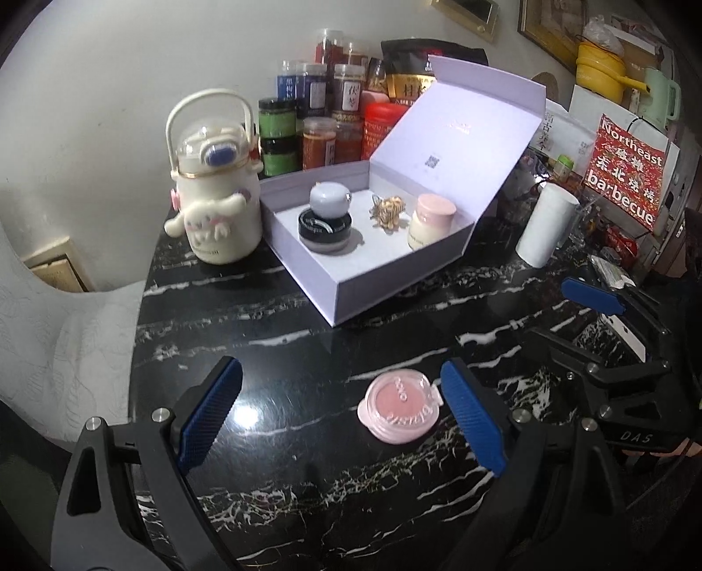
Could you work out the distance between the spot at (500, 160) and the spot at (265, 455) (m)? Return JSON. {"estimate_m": 0.44}
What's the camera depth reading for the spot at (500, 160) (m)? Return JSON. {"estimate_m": 0.31}
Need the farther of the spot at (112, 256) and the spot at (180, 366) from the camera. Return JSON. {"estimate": "spot at (112, 256)"}
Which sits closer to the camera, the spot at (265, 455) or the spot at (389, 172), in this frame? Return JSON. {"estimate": "spot at (265, 455)"}
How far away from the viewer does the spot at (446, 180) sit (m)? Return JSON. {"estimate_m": 0.35}
